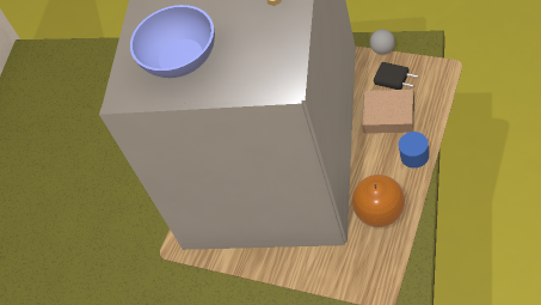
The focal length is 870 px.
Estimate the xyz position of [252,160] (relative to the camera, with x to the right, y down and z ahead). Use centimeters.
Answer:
(-2.1, 1.0, 104.4)

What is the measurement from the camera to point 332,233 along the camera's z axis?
3.863 feet

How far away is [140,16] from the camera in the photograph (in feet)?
3.504

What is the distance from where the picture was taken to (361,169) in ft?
4.149

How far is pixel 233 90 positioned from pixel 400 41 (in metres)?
0.496

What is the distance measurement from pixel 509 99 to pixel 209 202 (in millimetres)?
1255

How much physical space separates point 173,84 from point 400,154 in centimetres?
39.4

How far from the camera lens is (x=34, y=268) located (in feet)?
4.240

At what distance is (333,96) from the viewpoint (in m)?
1.144

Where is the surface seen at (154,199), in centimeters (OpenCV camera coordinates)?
(-14.9, 6.0, 114.0)

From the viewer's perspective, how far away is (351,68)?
133.6 cm

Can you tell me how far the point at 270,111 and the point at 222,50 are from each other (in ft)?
0.341

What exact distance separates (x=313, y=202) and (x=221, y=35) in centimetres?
24.7

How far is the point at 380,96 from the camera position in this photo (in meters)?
1.302

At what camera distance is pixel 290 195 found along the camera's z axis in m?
1.103

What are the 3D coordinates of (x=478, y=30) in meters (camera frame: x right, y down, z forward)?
(0.560, -0.328, 2.317)

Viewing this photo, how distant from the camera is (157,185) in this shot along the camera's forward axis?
1112mm
